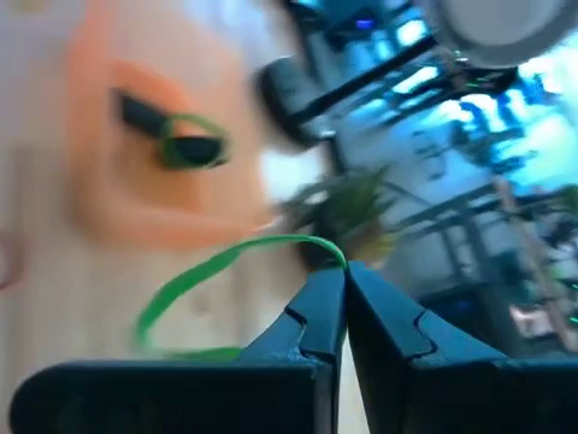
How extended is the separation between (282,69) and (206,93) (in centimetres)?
14.0

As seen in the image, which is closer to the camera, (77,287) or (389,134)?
(77,287)

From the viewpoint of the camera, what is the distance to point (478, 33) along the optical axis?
0.341 metres

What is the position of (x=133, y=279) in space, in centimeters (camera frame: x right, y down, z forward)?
(-10.4, 4.2, 27.2)

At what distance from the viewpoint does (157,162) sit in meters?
0.325

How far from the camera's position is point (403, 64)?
485 mm

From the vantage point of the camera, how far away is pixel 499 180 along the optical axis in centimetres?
312.5

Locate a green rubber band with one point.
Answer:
(190, 295)

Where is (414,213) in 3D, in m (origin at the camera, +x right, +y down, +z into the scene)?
(1.092, -0.027, 3.334)

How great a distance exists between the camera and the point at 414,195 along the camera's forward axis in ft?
11.606

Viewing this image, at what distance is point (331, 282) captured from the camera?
3.51 inches

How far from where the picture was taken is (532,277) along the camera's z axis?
2706 millimetres

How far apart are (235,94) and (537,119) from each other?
11.477 ft

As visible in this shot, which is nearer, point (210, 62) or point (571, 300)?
point (210, 62)

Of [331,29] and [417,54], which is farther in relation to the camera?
[331,29]

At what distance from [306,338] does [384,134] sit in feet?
12.638

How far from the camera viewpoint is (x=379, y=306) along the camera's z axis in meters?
0.077

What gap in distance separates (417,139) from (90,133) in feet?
11.910
